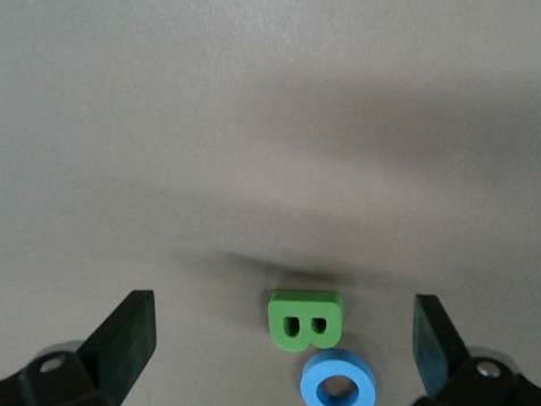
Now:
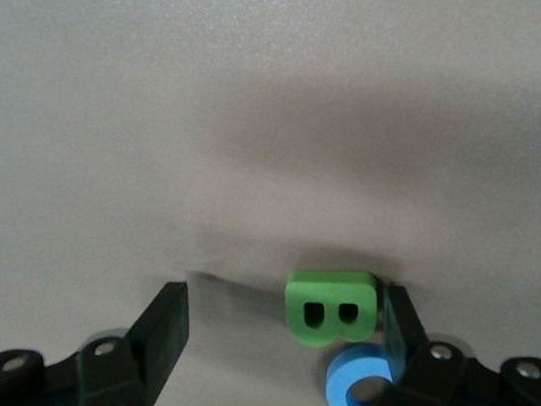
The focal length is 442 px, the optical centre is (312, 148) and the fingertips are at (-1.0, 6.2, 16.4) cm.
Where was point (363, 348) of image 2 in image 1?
[331, 353]
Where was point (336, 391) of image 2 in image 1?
[309, 386]
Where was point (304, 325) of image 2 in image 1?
[283, 334]
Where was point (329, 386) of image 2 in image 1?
[303, 381]
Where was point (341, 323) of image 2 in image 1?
[313, 333]
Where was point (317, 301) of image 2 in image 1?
[293, 316]
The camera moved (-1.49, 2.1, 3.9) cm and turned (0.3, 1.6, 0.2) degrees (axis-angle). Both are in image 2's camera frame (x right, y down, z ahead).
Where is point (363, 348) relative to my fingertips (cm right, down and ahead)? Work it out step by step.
Same point in image 1: (331, 353)
Lens distortion: small
With the camera's turn undone = (331, 353) rotated by (-0.3, -1.6, -0.2) degrees = (319, 356)
Shift in x = 319 - 363 = -44 px
Pixels from centre = 319 - 312 = 7 px
Depth = (focal length × move right - pixels from centre × move ahead) / shift = (442 × (-1.49) - 7 × 3.9) / (-44) = (-658.58 - 27.3) / (-44) = -685.88 / (-44) = 15.6 cm
Right of the camera = (x - centre x) × depth / focal length = (363 - 312) × 15.6 / 442 = 1.8 cm
Down from the camera = (y - centre y) × depth / focal length = (348 - 148) × 15.6 / 442 = 7.1 cm
From the fingertips = (right, down, depth) - fingertips = (1.8, 7.1, 15.6) - (-1.0, 6.2, 16.4) = (2.8, 0.9, -0.8) cm
Between the fingers? maybe
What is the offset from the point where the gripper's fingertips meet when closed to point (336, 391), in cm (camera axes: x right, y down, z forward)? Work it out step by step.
Same point in image 1: (309, 386)
Lens distortion: small
With the camera's turn undone = (309, 386) rotated by (-0.3, -1.6, -0.2) degrees = (297, 389)
Shift in x = 297 - 336 = -39 px
Pixels from centre = 297 - 312 = -15 px
Depth = (focal length × move right - pixels from centre × move ahead) / shift = (442 × (-1.49) - (-15) × 3.9) / (-39) = (-658.58 - (-58.5)) / (-39) = -600.08 / (-39) = 15.4 cm
Right of the camera = (x - centre x) × depth / focal length = (336 - 312) × 15.4 / 442 = 0.8 cm
Down from the camera = (y - centre y) × depth / focal length = (391 - 148) × 15.4 / 442 = 8.5 cm
From the fingertips = (right, down, depth) - fingertips = (0.8, 8.5, 15.4) - (-1.0, 6.2, 16.4) = (1.8, 2.3, -1.0) cm
Between the fingers? no
